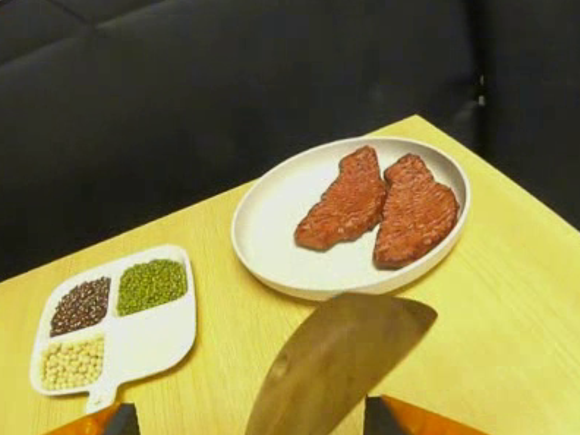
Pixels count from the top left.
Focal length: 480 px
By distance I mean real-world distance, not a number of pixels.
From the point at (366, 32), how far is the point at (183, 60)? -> Approx. 0.262 m.
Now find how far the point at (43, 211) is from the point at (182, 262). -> Approx. 0.286 m.
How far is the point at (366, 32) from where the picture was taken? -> Approx. 0.608 m.
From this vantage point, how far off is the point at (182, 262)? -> Approx. 0.400 m.
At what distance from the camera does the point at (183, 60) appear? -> Approx. 0.537 m.
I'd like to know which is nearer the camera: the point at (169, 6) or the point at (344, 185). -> The point at (344, 185).
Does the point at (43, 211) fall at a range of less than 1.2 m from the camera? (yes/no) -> Yes.
